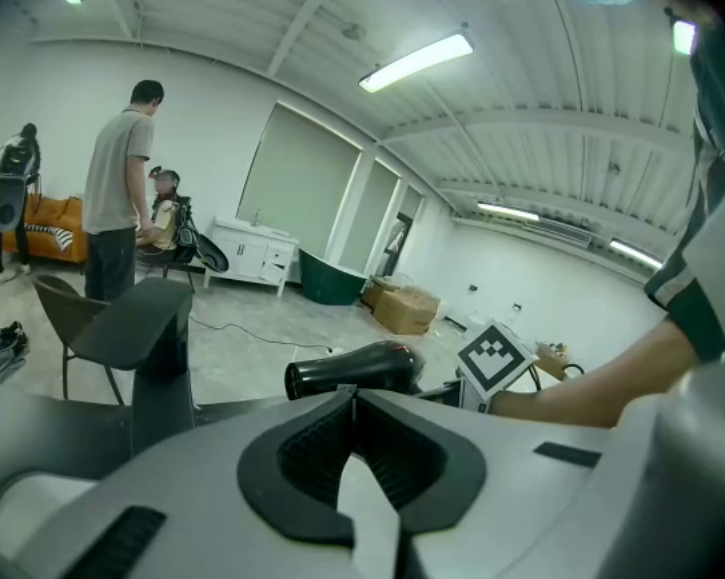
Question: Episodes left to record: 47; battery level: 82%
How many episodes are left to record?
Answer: 47 episodes

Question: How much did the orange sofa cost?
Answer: The photo doesn't show a price, so I can't tell how much the sofa cost.

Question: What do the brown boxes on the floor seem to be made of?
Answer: Cardboard

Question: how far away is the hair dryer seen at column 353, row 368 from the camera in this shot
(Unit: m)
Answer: 0.21m

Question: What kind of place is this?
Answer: It is a large indoor room with white walls, a grey floor and a white ribbed ceiling.

